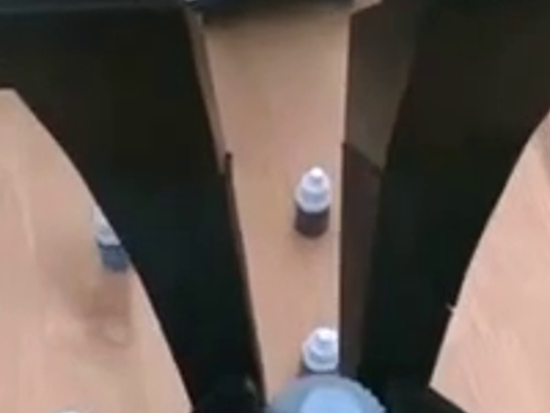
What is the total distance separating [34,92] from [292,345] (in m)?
0.361

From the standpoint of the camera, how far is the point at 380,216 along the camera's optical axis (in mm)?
107

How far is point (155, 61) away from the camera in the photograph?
9.6 cm

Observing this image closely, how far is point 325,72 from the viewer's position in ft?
1.778

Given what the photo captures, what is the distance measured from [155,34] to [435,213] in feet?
0.128

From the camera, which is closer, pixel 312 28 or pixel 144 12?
pixel 144 12

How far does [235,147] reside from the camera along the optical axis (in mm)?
512

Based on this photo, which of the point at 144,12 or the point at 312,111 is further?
the point at 312,111

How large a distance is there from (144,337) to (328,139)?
0.158 meters

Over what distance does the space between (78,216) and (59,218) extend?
11 millimetres

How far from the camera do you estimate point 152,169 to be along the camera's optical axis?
0.103 m

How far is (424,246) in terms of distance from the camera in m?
0.108

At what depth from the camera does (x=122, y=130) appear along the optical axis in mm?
100

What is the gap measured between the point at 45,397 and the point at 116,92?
0.361 meters

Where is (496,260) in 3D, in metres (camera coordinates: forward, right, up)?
(0.474, 0.116, -0.029)

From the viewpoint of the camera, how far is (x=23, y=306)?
1.497 ft

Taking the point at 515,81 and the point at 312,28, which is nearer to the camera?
the point at 515,81

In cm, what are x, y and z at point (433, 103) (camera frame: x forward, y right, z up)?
(10.2, 1.8, 1.1)

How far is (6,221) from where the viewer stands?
0.484 m

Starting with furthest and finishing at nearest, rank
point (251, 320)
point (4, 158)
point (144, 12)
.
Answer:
point (4, 158) > point (251, 320) > point (144, 12)

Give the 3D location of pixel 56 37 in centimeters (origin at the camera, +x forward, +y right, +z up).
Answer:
(9.2, -2.2, 1.7)

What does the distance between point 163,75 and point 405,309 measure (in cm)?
4.1

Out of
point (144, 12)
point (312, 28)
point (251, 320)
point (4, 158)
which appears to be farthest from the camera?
point (312, 28)
